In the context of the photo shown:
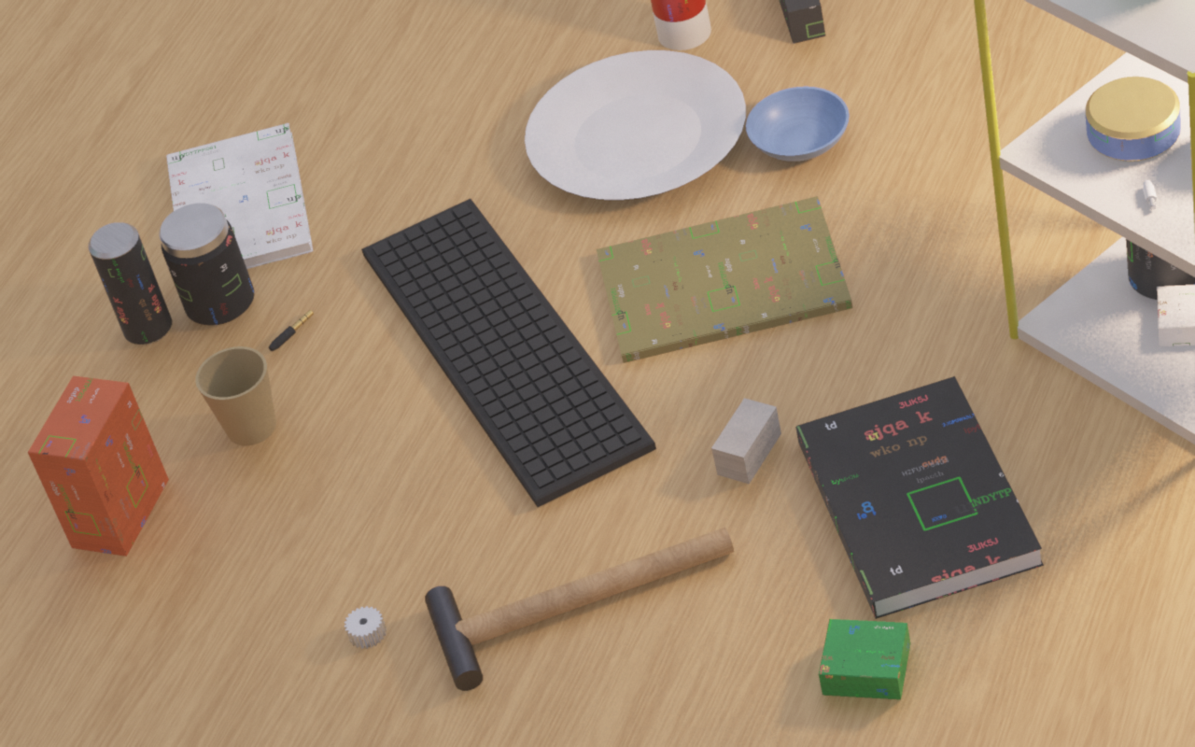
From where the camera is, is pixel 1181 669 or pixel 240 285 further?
pixel 240 285

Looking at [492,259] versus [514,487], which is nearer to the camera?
[514,487]

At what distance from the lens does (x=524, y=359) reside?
2939 mm

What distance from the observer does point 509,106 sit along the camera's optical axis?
3246 millimetres

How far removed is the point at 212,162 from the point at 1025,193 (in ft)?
2.943

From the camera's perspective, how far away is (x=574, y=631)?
106.41 inches

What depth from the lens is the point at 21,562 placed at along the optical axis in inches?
113.73

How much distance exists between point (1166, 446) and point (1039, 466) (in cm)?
11.8

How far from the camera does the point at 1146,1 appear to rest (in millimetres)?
2468

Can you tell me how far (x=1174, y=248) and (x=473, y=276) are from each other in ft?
2.574

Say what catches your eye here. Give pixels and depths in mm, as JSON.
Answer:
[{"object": "book", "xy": [723, 279], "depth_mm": 2977}]

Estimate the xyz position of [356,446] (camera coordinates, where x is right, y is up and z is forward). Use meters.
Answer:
(-0.240, -0.073, 2.919)

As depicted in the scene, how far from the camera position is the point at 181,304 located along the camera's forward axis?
3112 millimetres

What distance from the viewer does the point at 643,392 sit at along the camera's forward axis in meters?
2.901

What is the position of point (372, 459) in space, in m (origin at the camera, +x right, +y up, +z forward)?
(-0.223, -0.085, 2.903)

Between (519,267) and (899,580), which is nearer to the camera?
(899,580)

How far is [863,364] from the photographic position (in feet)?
9.434

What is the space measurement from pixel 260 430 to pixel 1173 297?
905 mm
